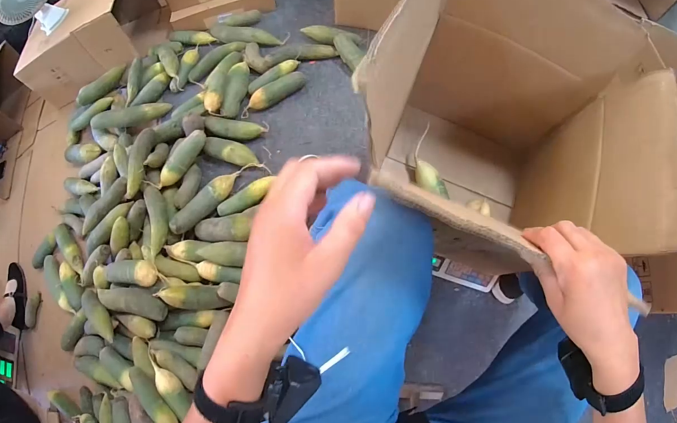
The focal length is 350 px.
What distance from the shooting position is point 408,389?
70.3 cm

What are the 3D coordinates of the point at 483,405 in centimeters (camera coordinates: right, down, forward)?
(18.4, 24.4, 36.4)

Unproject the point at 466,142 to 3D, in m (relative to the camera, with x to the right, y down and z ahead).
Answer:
(0.272, -0.157, 0.712)

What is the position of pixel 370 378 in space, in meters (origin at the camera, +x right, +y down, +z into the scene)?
(0.031, 0.170, 0.325)

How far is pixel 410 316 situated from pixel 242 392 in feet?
0.640

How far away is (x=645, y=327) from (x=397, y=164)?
89.6 cm

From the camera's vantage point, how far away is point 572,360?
252 mm

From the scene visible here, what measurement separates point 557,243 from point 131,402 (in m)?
0.830

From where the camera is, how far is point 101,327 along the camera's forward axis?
62.7cm

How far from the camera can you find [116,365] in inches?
26.88

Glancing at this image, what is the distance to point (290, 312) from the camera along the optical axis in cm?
20.0

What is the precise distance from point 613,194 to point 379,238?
338 mm

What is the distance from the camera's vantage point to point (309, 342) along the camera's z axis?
13.50 inches

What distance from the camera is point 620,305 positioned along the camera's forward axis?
0.200 metres

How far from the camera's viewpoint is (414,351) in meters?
0.738

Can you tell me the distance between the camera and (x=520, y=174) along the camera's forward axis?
0.667m

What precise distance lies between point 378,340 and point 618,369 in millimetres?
232
